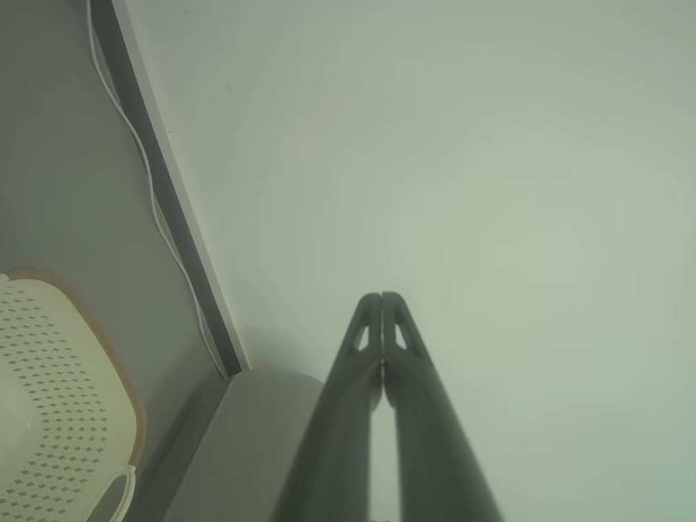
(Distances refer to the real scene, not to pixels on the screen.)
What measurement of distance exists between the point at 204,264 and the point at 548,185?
2.532ft

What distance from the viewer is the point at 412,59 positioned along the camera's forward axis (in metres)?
0.601

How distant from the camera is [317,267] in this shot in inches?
32.82

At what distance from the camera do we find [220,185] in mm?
778

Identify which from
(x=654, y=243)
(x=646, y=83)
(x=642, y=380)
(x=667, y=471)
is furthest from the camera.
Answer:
(x=667, y=471)

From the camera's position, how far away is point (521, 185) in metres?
0.664

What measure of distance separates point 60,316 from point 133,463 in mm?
209

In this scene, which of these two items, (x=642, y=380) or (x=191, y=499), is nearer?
(x=191, y=499)

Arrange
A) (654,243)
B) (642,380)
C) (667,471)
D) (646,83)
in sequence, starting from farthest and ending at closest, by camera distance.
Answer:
(667,471)
(642,380)
(654,243)
(646,83)

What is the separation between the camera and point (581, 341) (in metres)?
0.796

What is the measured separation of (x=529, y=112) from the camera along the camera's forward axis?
23.78 inches

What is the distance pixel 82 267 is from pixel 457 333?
0.766 m

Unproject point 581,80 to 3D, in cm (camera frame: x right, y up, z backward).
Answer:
(40.1, 31.2, -56.5)

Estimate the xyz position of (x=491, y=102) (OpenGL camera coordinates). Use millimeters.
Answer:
(256, 283, -609)

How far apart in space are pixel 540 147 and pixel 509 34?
0.200m

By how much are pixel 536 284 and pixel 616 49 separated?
1.521ft

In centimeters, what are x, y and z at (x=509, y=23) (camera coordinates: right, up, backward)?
(26.2, 38.7, -54.9)

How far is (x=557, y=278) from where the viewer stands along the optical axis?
0.740 m

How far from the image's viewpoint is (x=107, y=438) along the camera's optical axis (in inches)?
19.14

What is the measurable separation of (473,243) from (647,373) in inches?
23.45

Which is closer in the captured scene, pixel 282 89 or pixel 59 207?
pixel 59 207

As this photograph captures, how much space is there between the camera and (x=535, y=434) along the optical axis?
3.172ft

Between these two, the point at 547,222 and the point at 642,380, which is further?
the point at 642,380
